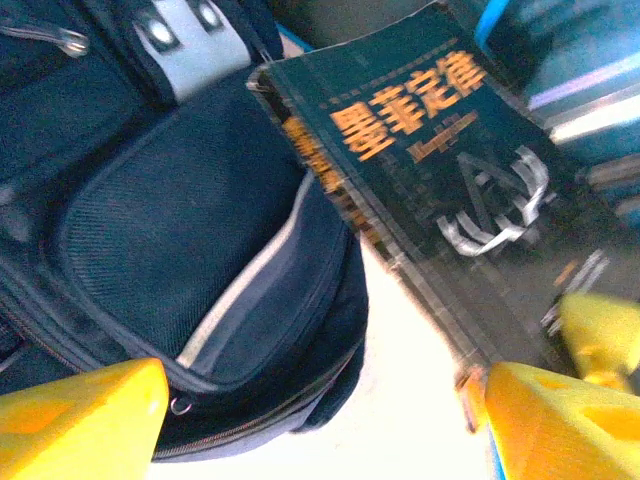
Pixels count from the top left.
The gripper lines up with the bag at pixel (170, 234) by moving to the left.
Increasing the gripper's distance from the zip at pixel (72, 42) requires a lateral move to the right.
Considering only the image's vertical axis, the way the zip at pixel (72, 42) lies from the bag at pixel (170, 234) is up.
